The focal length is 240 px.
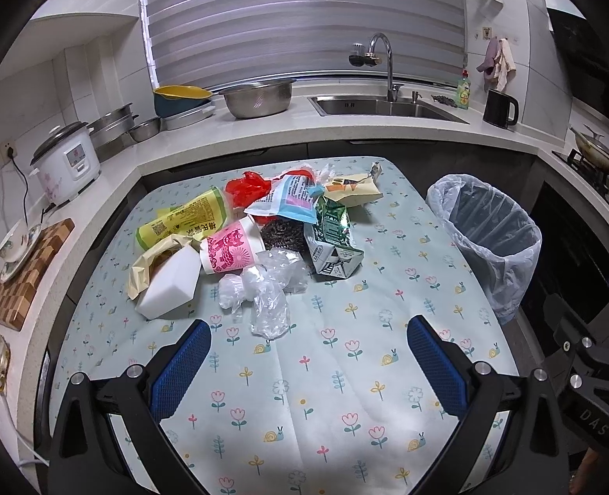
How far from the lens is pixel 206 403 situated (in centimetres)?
19.7

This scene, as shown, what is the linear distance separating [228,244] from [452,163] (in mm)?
760

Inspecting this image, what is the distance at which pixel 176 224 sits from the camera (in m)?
0.325

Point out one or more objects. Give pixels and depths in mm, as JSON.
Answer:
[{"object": "flower-print table", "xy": [314, 390], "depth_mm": 206}, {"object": "white block", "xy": [171, 284], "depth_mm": 237}]

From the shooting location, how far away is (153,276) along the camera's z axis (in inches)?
10.93

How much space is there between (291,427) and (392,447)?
97 mm

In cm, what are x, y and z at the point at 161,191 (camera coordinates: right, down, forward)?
(-39.1, -15.4, 56.4)

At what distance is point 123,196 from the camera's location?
1.611 ft

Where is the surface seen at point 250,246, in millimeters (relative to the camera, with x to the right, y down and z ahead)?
(-69, -1, 303)

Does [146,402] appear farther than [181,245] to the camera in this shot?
No

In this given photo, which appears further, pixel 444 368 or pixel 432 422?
pixel 432 422

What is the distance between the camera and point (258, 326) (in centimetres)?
25.1

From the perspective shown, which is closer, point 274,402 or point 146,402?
point 146,402

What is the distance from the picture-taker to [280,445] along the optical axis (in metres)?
0.165

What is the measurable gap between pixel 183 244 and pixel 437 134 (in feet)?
2.342

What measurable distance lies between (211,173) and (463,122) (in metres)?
0.906

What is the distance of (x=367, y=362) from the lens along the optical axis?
0.221m

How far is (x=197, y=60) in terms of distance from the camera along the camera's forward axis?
2.638 feet
